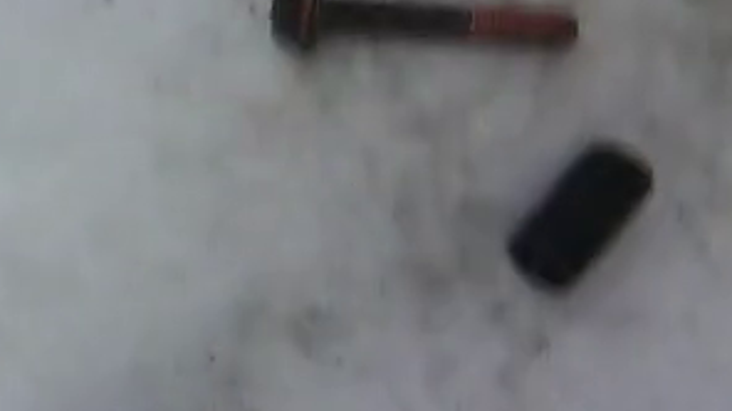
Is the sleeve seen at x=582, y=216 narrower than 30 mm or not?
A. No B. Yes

B.

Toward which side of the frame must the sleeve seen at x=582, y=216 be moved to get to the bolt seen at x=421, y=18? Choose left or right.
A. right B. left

B.

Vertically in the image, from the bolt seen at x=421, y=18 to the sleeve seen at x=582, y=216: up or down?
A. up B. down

B.

